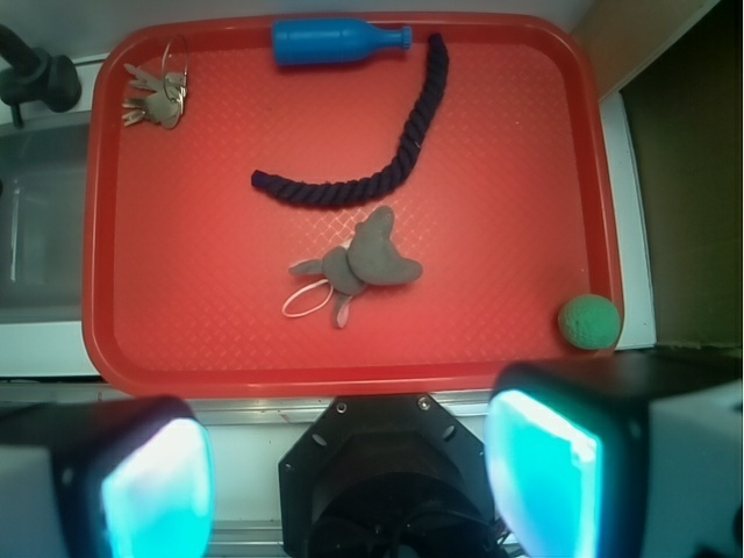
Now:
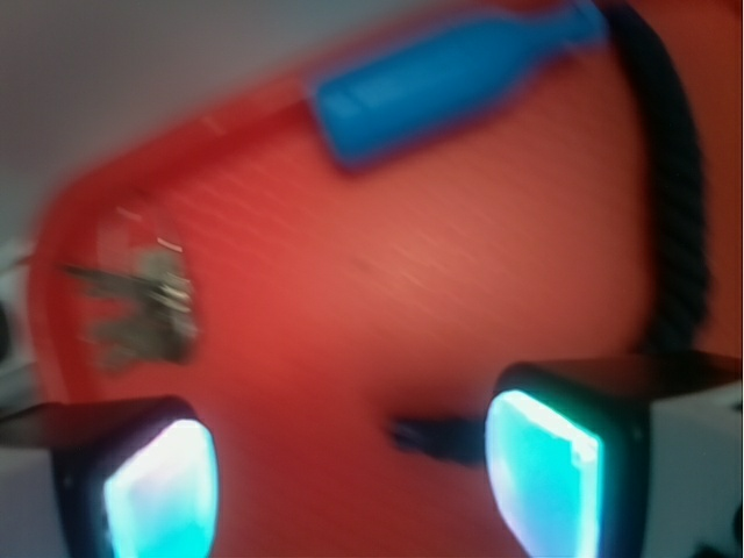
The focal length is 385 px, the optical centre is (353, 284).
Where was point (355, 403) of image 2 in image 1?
[243, 169]
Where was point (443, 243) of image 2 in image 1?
[310, 112]
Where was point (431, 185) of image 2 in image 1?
[314, 86]
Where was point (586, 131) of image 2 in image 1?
[394, 87]
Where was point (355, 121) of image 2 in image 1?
[285, 41]
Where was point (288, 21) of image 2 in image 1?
out of view
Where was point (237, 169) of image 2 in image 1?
[229, 50]
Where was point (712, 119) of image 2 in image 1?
[461, 100]
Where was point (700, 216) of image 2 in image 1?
[426, 134]
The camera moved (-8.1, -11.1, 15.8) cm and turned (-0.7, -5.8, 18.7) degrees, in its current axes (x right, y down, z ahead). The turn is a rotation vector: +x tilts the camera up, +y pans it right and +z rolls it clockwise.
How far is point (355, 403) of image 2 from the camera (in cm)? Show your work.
In image 1: (243, 169)
Lens distortion: small
Corrected for the turn = (243, 169) rotated by (0.7, 5.8, -18.7) degrees = (252, 201)
Parallax in y = 201 − 403 = -202 px
Pixels from centre = 201 − 284 = -83 px
Depth = (focal length × move down − pixels from centre × move ahead) ÷ parallax = (385 × (-11.1) − (-83) × 15.8) ÷ (-202) = (-4273.5 − (-1311.4)) ÷ (-202) = -2962.1 ÷ (-202) = 14.7 cm
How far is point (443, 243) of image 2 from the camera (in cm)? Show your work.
In image 1: (310, 112)
Lens distortion: small
Corrected for the turn = (310, 112) rotated by (0.7, 5.8, -18.7) degrees = (295, 125)
Parallax in x = 295 − 443 = -148 px
Pixels from centre = 295 − 353 = -58 px
Depth = (focal length × move right − pixels from centre × move ahead) ÷ parallax = (385 × (-8.1) − (-58) × 15.8) ÷ (-148) = (-3118.5 − (-916.4)) ÷ (-148) = -2202.1 ÷ (-148) = 14.9 cm
